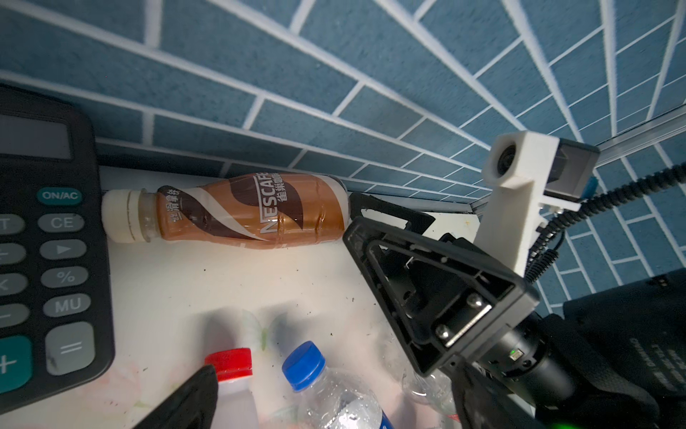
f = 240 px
Operator: Suppose the calculator gets nudged to the left in the picture; would it end up more centred?
Robot: no
Operator: If this photo were flipped top-to-bottom, would the calculator appear to the left or right of the blue-capped bottle near (339, 404)?
Robot: left
